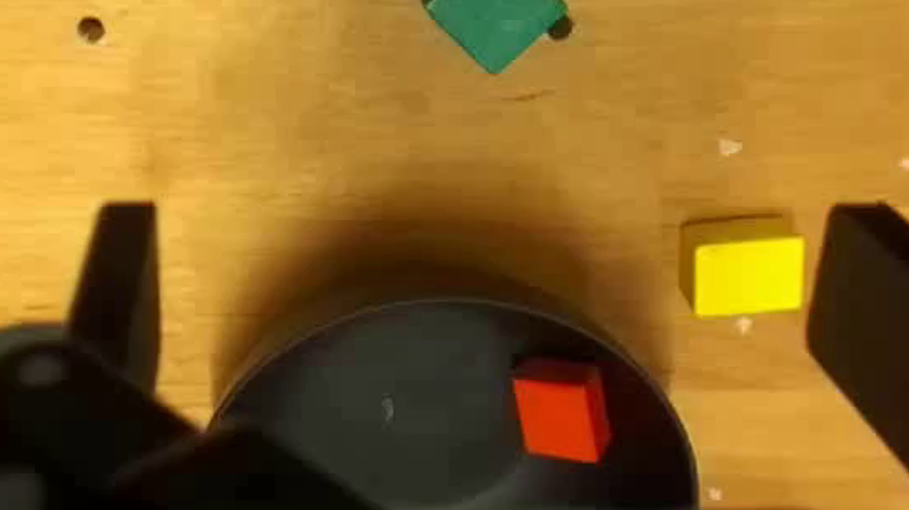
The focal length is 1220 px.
More than 2cm wide: is that true of the red block near (564, 414)? -> yep
dist the oblong yellow block near (746, 279) to the teal block near (494, 0)? -> approximately 13.8cm
Report the depth value at the black bowl. -> approximately 46.5cm
